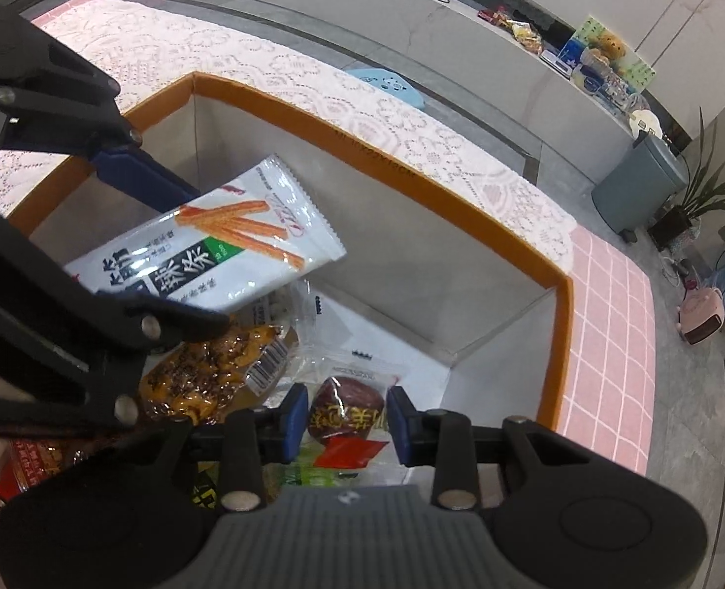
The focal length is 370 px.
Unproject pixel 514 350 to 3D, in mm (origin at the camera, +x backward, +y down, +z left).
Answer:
(-171, 27, -75)

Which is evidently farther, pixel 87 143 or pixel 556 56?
pixel 556 56

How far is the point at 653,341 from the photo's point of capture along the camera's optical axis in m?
0.34

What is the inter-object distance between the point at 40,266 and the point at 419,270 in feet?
0.53

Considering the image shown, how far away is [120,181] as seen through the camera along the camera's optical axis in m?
0.11

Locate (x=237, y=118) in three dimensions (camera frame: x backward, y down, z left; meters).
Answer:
(-0.159, -0.086, 0.060)

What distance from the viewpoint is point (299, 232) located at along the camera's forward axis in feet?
0.52

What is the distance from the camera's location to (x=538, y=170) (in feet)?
3.95

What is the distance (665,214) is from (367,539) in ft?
6.16

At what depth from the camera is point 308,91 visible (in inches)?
13.37

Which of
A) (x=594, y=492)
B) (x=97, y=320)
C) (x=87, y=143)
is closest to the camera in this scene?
(x=594, y=492)

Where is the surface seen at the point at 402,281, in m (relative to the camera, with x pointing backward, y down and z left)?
(-0.199, -0.007, -0.021)

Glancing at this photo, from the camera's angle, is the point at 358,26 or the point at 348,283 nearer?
the point at 348,283

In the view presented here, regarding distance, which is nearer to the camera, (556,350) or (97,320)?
(97,320)

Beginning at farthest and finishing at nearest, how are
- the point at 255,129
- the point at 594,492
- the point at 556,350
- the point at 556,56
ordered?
the point at 556,56 → the point at 255,129 → the point at 556,350 → the point at 594,492

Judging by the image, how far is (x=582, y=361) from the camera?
28.8 centimetres

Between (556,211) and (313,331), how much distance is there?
31.9 centimetres

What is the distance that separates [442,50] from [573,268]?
1329 millimetres

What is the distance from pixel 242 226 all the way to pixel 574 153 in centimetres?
156.7

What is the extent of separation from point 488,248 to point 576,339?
206 millimetres

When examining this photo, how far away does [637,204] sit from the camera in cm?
107.3

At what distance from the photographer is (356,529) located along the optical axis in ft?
0.15

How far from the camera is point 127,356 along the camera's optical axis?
0.08 m
